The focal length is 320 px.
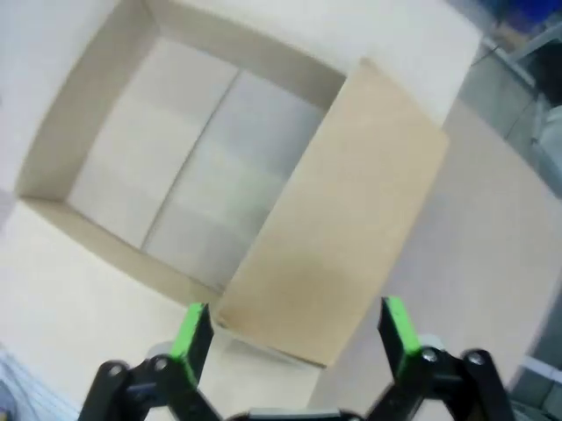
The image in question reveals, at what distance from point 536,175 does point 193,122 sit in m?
0.523

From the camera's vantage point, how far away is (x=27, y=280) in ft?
0.745

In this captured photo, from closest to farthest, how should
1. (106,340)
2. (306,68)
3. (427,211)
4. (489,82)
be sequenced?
(106,340) < (306,68) < (427,211) < (489,82)

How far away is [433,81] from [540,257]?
37.4 centimetres

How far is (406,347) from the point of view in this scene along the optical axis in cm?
10.1

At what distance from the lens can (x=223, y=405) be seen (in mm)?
239

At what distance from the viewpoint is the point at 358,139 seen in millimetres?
234

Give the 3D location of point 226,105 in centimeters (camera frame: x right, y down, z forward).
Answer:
(-6.5, -13.4, 35.6)

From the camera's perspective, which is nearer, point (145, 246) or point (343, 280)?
point (343, 280)

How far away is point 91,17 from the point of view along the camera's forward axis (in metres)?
0.238

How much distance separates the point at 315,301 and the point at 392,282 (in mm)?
171

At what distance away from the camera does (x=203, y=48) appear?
34.4cm

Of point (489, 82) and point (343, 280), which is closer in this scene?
point (343, 280)

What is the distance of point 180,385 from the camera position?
85 millimetres

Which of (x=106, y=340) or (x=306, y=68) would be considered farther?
(x=306, y=68)

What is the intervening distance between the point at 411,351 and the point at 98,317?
0.253 meters

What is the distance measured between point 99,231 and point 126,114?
14.7 cm

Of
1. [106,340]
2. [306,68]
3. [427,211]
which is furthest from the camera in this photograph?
[427,211]

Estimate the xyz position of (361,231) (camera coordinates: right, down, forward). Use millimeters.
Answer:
(64, 10, 250)

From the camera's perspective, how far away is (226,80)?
354mm

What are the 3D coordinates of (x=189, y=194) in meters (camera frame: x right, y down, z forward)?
(-0.106, -0.029, 0.355)

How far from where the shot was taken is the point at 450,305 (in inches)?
15.18

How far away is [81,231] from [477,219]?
0.494 m
